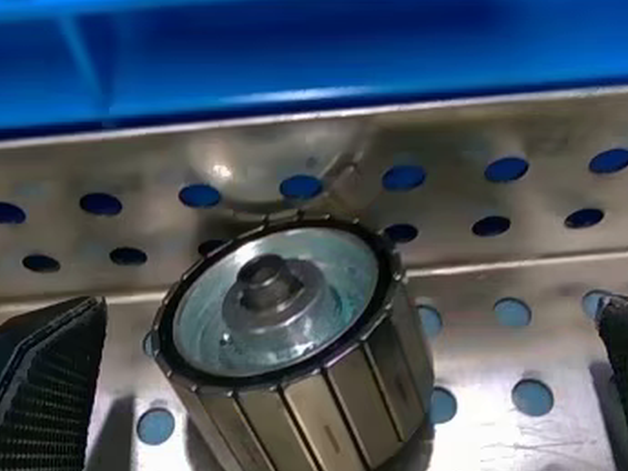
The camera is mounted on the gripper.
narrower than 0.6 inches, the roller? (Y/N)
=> N
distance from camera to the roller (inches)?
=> 3.3 inches
